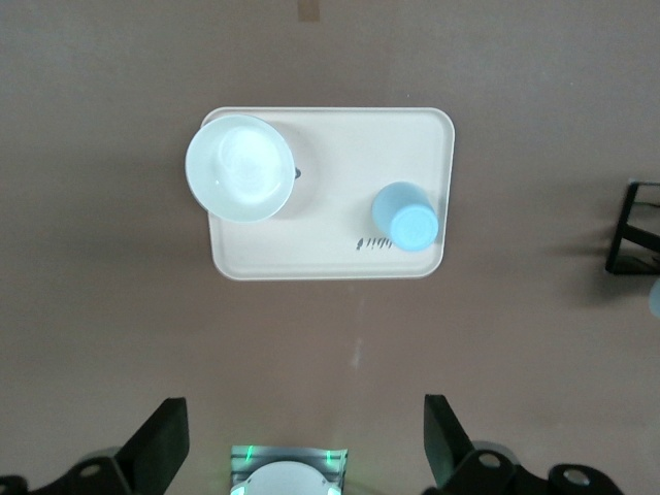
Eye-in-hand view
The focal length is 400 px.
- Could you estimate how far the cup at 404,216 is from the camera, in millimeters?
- 437mm
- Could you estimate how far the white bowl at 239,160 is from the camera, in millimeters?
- 470mm
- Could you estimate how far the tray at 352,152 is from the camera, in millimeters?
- 492mm
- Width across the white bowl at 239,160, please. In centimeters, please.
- 11.9cm
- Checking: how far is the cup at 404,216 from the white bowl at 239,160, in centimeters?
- 20.3cm
